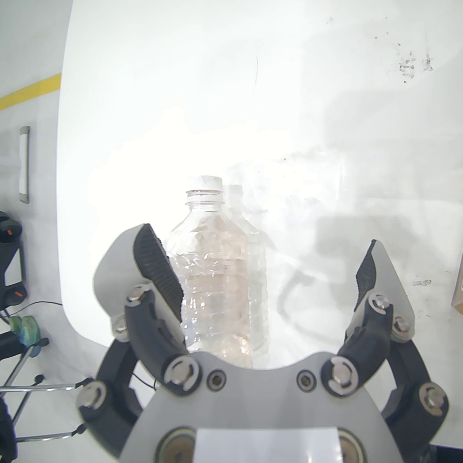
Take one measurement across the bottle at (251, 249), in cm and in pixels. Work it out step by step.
Real span ≈ 16.3 cm
Edge pixels: (240, 185), (268, 350)
Span in pixels = sqrt((268 - 240)^2 + (350 - 185)^2) = 167 px
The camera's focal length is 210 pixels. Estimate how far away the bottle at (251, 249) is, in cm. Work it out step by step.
Depth = focal length * real span / span in pixels = 210 * 16.3 / 167 = 20.5 cm
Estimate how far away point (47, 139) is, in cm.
115.5
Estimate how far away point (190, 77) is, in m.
0.20
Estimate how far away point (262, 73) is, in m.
0.18
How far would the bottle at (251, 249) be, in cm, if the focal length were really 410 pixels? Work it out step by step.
Depth = focal length * real span / span in pixels = 410 * 16.3 / 167 = 40.0 cm
